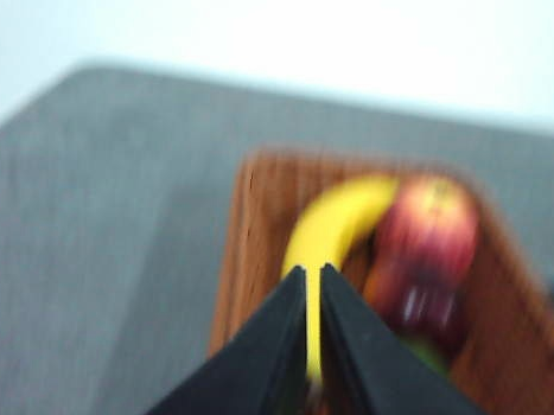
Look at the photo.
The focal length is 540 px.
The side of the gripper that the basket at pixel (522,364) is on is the right.
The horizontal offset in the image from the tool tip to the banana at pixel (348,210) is 1.0 in right.
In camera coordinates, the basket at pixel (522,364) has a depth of 12.1 in.
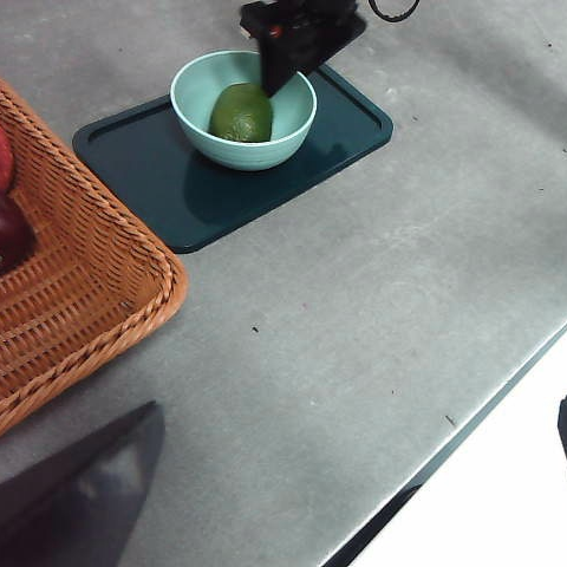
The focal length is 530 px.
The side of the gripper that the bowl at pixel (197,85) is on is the left.
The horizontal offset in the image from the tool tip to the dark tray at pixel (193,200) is 5.7 in left.
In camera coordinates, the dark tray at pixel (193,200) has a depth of 18.0 in.
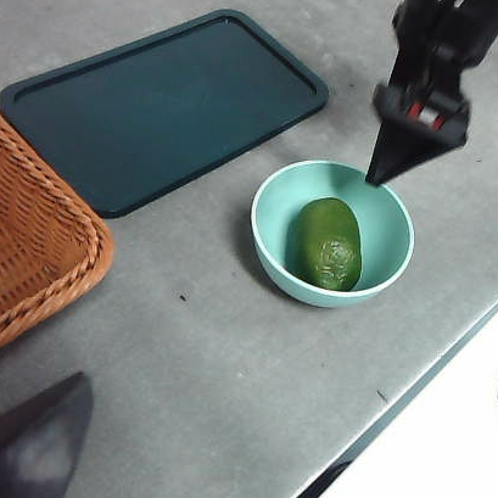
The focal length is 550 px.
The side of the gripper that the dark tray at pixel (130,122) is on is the left.
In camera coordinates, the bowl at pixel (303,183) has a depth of 17.1 in.
